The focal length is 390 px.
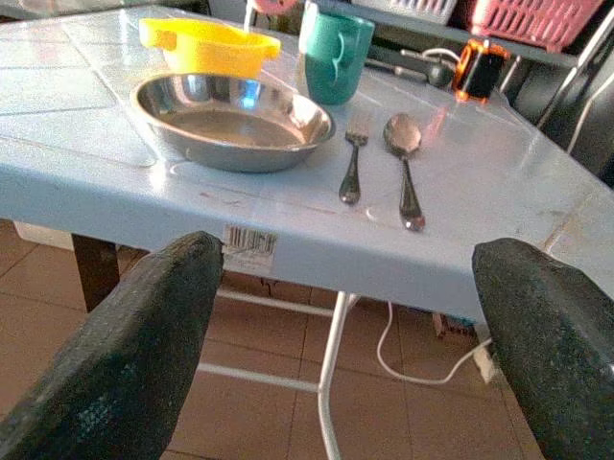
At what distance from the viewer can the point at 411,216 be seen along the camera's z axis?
0.288 metres

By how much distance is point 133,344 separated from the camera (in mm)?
59

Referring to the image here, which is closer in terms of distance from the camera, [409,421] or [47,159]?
[47,159]

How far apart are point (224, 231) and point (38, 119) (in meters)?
0.182

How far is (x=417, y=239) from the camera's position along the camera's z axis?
0.271 m

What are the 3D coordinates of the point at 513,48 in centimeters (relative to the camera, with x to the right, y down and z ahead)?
(45.3, -39.0, 86.1)

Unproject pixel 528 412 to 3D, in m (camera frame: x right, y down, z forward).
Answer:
(0.042, 0.036, 0.075)

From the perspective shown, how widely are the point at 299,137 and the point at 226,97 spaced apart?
0.084m

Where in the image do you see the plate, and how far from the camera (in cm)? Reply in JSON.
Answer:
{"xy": [231, 119], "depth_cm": 35.9}

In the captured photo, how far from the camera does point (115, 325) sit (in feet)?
0.199

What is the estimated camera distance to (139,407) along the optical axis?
2.37 inches

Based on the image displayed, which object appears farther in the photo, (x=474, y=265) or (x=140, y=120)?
(x=140, y=120)

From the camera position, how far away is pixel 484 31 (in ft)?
2.811

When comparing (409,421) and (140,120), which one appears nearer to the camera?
(140,120)

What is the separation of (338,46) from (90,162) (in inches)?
11.08

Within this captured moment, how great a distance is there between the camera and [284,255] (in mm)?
256

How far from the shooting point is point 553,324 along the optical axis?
6.9 cm

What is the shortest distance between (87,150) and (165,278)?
248mm
